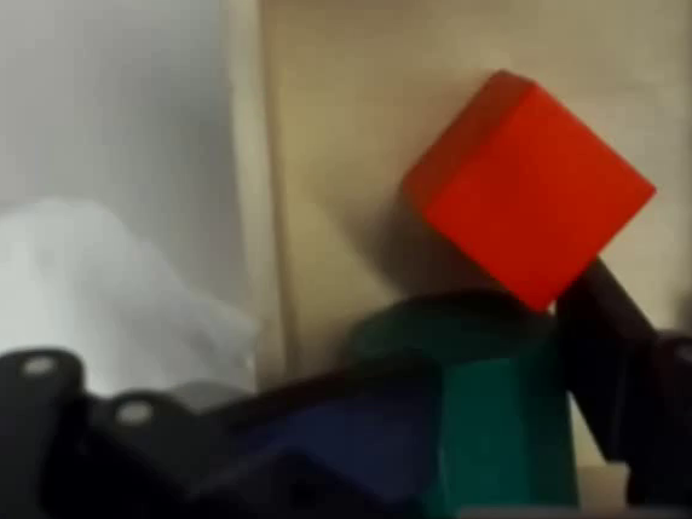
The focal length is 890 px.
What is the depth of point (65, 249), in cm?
19.0
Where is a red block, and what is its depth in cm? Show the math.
Pixel: (529, 192)
Opposite edges: (468, 255), (582, 123)
Size in pixels = √((582 − 468)² + (255 − 123)²) = 174 px
True size ≈ 2.9 cm
Distance = focal length × true size / size in pixels = 890 × 2.9 / 174 = 14.8 cm
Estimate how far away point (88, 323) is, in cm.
19.4
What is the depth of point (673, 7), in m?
0.18
